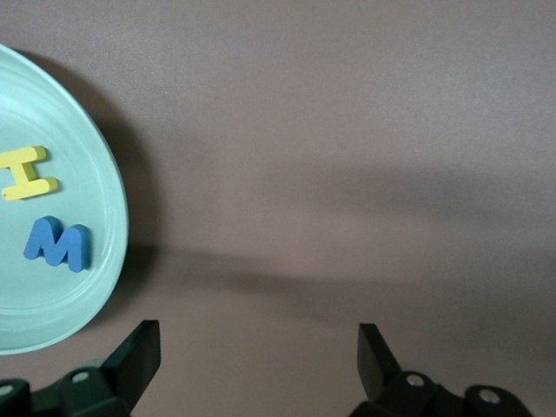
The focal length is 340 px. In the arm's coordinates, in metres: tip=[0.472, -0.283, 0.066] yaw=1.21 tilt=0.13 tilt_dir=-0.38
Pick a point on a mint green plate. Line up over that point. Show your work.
Mint green plate: at (49, 301)
Going straight down, the gripper lands at: (266, 277)
Error right in the image ≈ -0.153 m
Error up in the image ≈ -0.014 m
Image right, in the arm's axes = (cos(yaw), sin(yaw)) = (cos(1.21), sin(1.21)) = (0.353, 0.936)
Image up, in the arm's axes = (-sin(yaw), cos(yaw)) = (-0.936, 0.353)
Move = error right × image right + error up × image up = -0.153 × (0.353, 0.936) + (-0.014) × (-0.936, 0.353) = (-0.041, -0.148) m
Target = tip + move = (0.472, -0.283) + (-0.041, -0.148) = (0.431, -0.431) m
Length of the move = √((-0.041)² + (-0.148)²) = 0.154 m
Lined up to begin with (within 0.02 m)? 0.154 ≥ 0.02, so no
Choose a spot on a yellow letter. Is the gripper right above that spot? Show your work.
Yellow letter: at (18, 160)
Going straight down, the gripper lands at: (266, 277)
Error right in the image ≈ -0.151 m
Error up in the image ≈ 0.085 m
Image right, in the arm's axes = (cos(yaw), sin(yaw)) = (cos(1.21), sin(1.21)) = (0.353, 0.936)
Image up, in the arm's axes = (-sin(yaw), cos(yaw)) = (-0.936, 0.353)
Move = error right × image right + error up × image up = -0.151 × (0.353, 0.936) + 0.085 × (-0.936, 0.353) = (-0.133, -0.111) m
Target = tip + move = (0.472, -0.283) + (-0.133, -0.111) = (0.339, -0.394) m
Length of the move = √((-0.133)² + (-0.111)²) = 0.173 m
Lined up (within 0.02 m)? 0.173 ≥ 0.02, so no
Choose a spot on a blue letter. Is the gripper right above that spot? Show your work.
Blue letter: at (61, 245)
Going straight down, the gripper lands at: (266, 277)
Error right in the image ≈ -0.134 m
Error up in the image ≈ 0.030 m
Image right, in the arm's axes = (cos(yaw), sin(yaw)) = (cos(1.21), sin(1.21)) = (0.353, 0.936)
Image up, in the arm's axes = (-sin(yaw), cos(yaw)) = (-0.936, 0.353)
Move = error right × image right + error up × image up = -0.134 × (0.353, 0.936) + 0.030 × (-0.936, 0.353) = (-0.075, -0.115) m
Target = tip + move = (0.472, -0.283) + (-0.075, -0.115) = (0.397, -0.398) m
Length of the move = √((-0.075)² + (-0.115)²) = 0.137 m
Lined up (within 0.02 m)? 0.137 ≥ 0.02, so no
